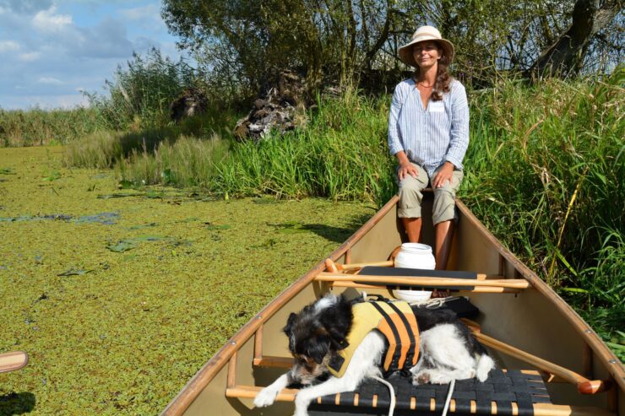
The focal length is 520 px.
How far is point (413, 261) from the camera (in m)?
3.09
